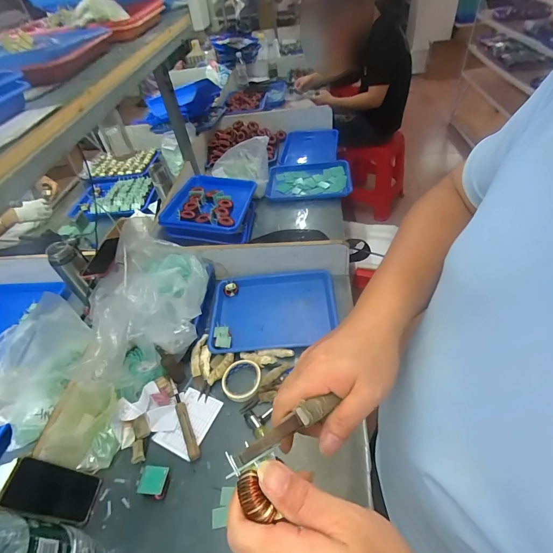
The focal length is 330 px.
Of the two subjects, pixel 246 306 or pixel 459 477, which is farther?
pixel 246 306

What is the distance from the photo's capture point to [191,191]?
3.743ft

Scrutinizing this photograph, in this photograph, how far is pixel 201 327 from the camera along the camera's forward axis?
0.898 meters

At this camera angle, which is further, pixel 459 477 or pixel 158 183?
pixel 158 183

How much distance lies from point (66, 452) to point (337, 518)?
61.9 cm

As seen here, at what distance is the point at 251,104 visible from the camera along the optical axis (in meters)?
1.772

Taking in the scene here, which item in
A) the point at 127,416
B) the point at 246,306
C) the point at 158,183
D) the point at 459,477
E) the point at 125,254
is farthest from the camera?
the point at 158,183

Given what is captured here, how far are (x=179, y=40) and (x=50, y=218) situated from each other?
0.966 metres

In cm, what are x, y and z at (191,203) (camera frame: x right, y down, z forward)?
(-28.1, -24.1, 109.0)

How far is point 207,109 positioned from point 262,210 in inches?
28.57

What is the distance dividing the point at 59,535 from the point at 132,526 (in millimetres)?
130

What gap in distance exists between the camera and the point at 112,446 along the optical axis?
69.4 centimetres

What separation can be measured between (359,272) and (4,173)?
1.165m

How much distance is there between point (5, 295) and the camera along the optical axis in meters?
1.102

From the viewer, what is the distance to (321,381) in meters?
0.285

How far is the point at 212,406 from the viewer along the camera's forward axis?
29.31 inches

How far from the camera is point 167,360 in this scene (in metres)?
0.747

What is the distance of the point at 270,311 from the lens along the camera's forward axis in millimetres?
929

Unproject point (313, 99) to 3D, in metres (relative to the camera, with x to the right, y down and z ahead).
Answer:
(0.216, -1.021, 1.902)

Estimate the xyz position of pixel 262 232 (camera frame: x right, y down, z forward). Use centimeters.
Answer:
(-5.1, -16.2, 121.5)

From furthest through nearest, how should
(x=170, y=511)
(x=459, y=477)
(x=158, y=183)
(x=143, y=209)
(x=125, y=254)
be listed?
(x=143, y=209)
(x=158, y=183)
(x=125, y=254)
(x=170, y=511)
(x=459, y=477)

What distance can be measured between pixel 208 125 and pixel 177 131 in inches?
9.93

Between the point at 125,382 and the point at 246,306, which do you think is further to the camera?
the point at 246,306
